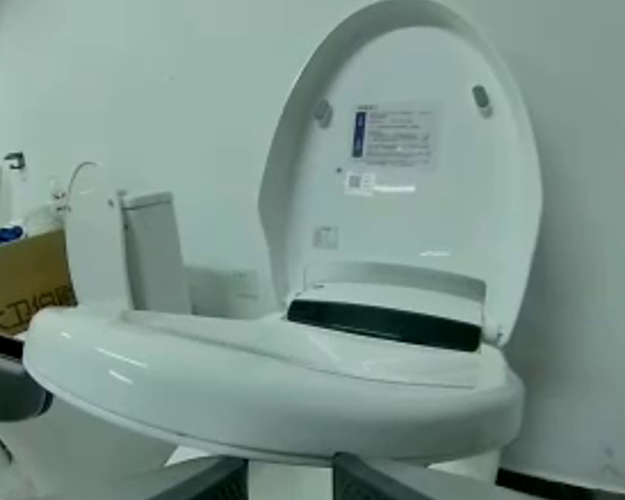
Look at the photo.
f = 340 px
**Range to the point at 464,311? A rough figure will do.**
48 cm.

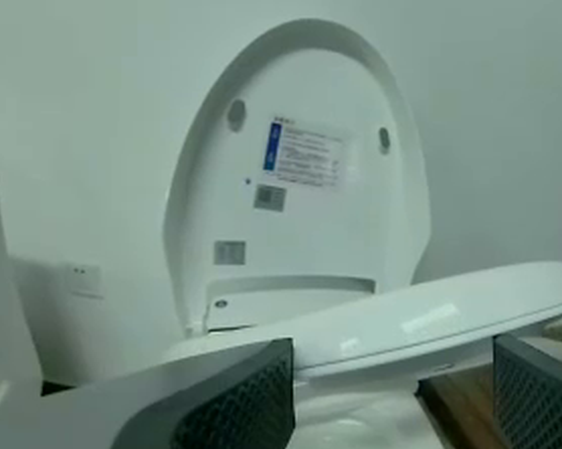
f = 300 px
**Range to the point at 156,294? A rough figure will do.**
71 cm.

